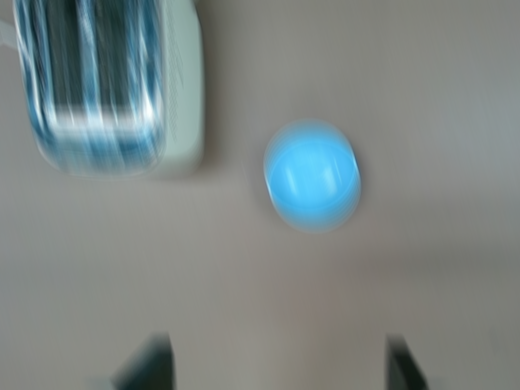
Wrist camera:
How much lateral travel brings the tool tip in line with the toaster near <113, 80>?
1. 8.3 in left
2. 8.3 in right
1
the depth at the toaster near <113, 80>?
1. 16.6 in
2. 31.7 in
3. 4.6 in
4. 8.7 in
1
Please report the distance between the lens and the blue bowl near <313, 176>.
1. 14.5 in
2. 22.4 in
2
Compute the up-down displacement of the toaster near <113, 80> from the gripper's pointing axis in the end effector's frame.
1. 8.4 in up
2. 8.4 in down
1
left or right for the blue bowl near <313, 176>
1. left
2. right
2
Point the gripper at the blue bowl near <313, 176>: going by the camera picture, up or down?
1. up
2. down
1
